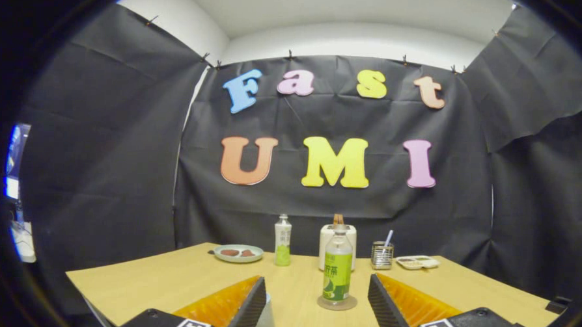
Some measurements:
What's the depth of the surface at x=340, y=147 in this frame? Measure in m.
Around 1.034 metres.
how far away is the green label at x=338, y=273 from the small white tray at x=416, y=262
Measure in m.
The distance is about 0.430 metres.
How far does the camera sit from the surface at x=474, y=77? Measure in m.
0.898 metres.
The utensil at x=389, y=237: more than 0.3 metres from the lens or not?
Yes.
What depth would a depth sensor at the camera report for the green label at x=338, y=273? Measure in m.
About 0.373 metres.
